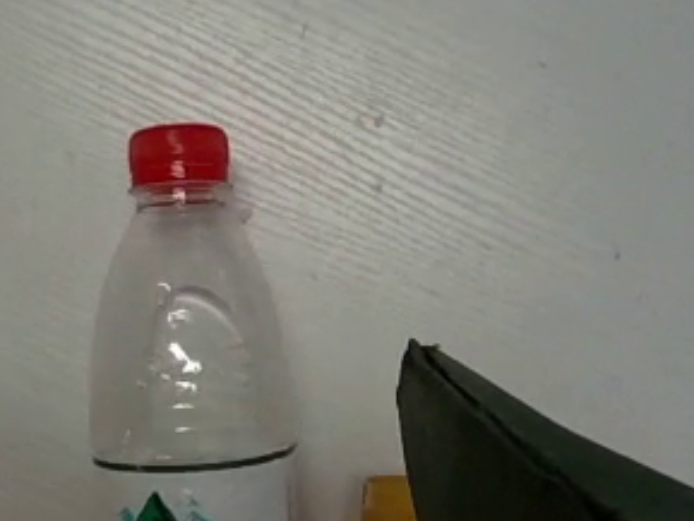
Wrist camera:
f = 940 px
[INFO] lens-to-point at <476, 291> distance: 33.0 centimeters
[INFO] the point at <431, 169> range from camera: 33.0 centimeters
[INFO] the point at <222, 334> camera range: 29.0 centimeters
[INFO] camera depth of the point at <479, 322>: 33.0 centimeters
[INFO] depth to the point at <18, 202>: 32.1 centimeters
